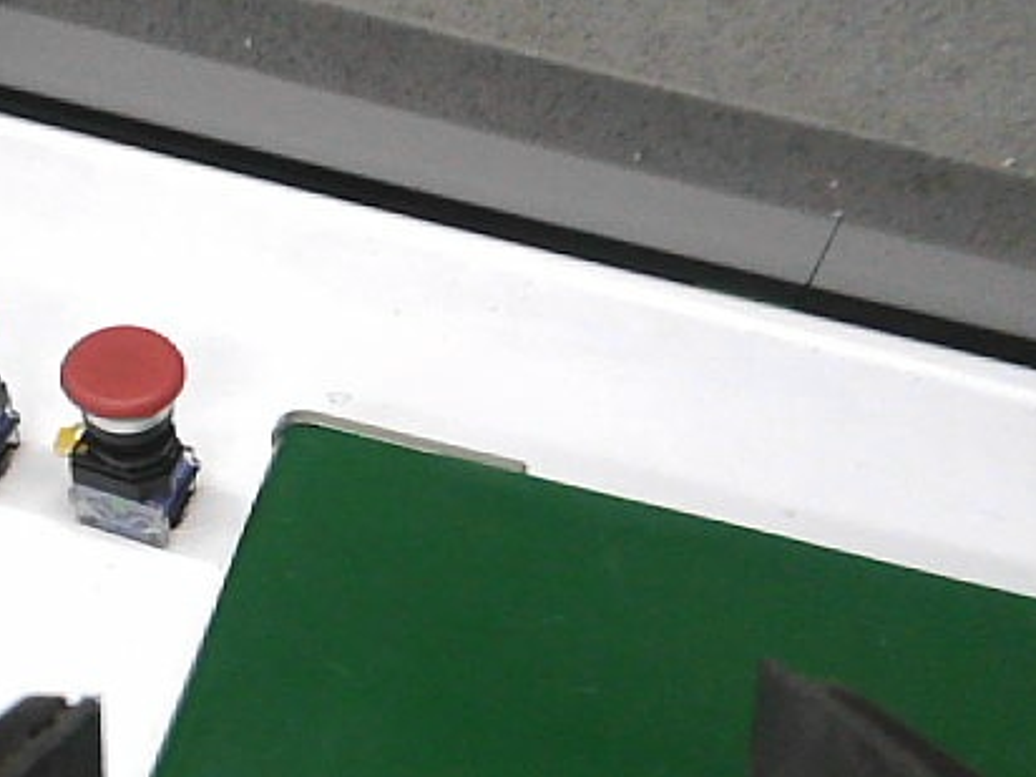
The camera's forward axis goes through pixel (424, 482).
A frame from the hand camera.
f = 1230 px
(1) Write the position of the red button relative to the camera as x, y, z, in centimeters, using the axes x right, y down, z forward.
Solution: -9.4, -3.4, 38.8
